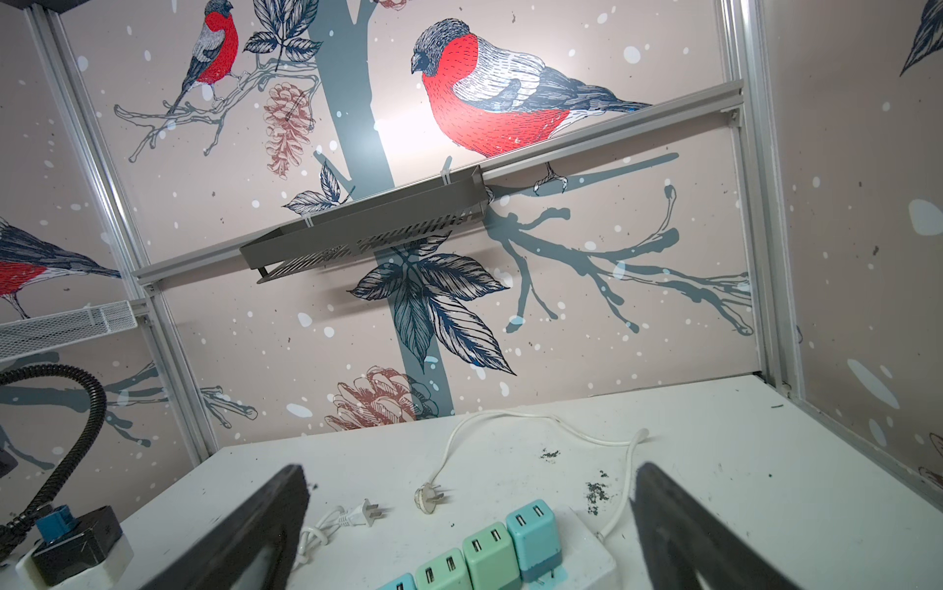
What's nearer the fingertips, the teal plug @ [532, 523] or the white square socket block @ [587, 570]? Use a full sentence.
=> Checking the teal plug @ [532, 523] against the white square socket block @ [587, 570], the one nearer my gripper is the teal plug.
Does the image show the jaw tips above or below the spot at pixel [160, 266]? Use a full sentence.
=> The jaw tips appear below the spot at pixel [160, 266] in the image.
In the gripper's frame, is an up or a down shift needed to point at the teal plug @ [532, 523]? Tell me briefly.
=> You'd move down.
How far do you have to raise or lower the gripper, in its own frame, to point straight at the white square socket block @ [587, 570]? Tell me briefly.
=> Shift 24.8 cm down.
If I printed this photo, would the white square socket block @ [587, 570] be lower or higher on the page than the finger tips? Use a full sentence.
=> The white square socket block @ [587, 570] is lower in the photo.
